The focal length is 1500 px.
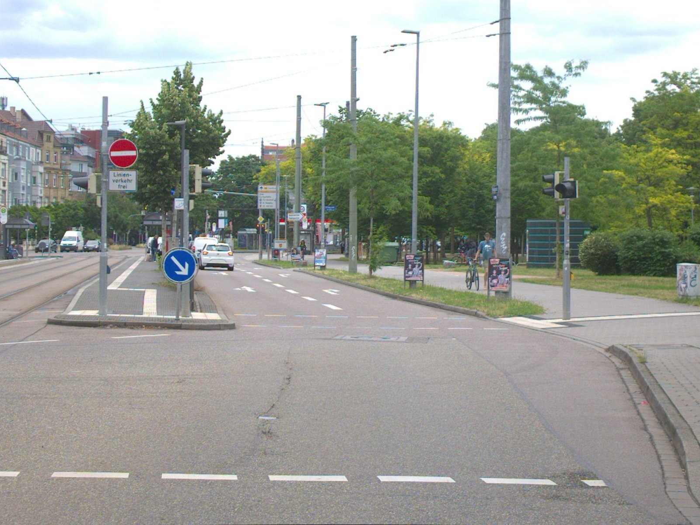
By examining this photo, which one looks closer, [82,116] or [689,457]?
[689,457]

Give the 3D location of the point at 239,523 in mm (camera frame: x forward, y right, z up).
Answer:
(8310, -615, -1440)

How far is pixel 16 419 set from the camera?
1277cm

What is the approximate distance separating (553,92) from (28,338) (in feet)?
128

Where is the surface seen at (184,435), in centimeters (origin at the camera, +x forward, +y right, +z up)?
(1195, -132, -137)

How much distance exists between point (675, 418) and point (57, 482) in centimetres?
632

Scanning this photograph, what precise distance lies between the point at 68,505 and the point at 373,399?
713 centimetres

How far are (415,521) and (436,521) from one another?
5.4 inches

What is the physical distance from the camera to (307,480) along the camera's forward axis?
391 inches

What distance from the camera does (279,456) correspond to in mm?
11017

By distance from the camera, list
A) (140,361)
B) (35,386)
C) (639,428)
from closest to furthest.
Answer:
(639,428) → (35,386) → (140,361)

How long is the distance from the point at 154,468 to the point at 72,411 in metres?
3.53

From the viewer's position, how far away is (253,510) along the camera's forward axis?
8678 mm

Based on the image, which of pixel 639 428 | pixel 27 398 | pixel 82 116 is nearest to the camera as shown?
pixel 639 428

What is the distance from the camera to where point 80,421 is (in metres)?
12.9

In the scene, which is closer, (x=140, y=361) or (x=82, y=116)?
(x=140, y=361)

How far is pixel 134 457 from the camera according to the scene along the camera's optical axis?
1056cm

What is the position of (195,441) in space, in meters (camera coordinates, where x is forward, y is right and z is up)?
(11.74, -1.21, -1.39)

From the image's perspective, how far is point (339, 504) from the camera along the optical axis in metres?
8.88

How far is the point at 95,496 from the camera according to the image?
8.90 meters

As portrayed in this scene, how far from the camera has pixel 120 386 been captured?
16.0 meters

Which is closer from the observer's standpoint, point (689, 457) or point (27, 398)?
point (689, 457)

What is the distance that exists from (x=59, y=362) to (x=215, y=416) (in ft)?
19.9
